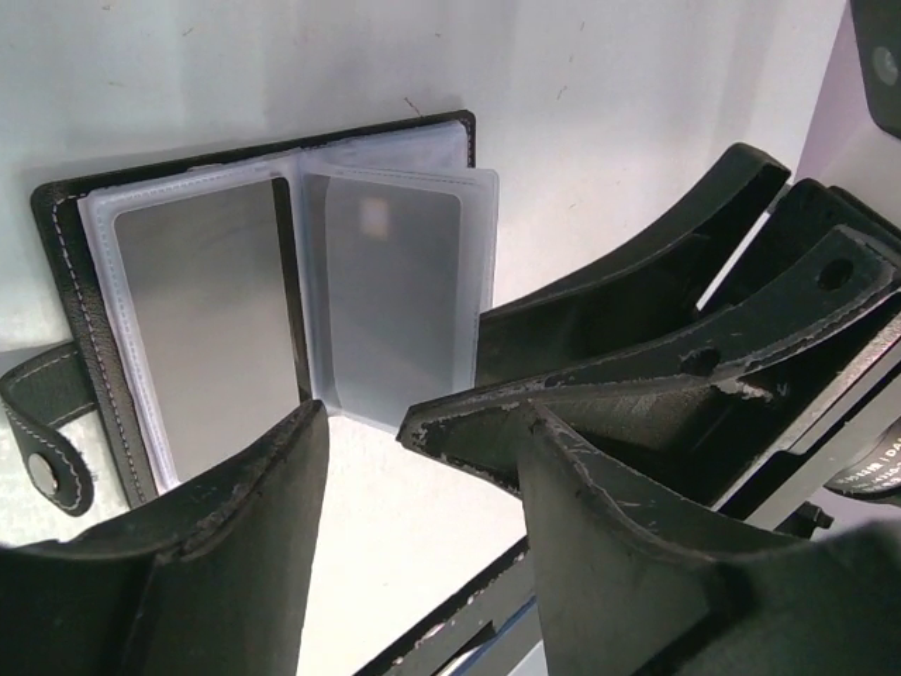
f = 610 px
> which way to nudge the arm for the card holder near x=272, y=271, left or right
Left!
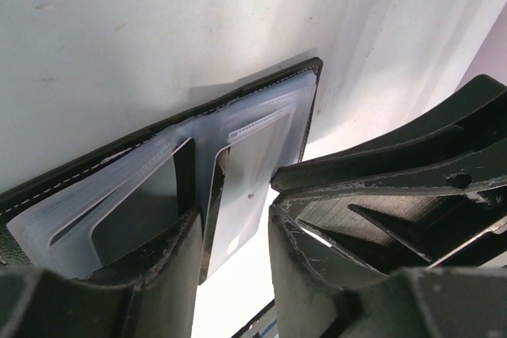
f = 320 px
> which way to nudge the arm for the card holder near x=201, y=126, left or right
Left!
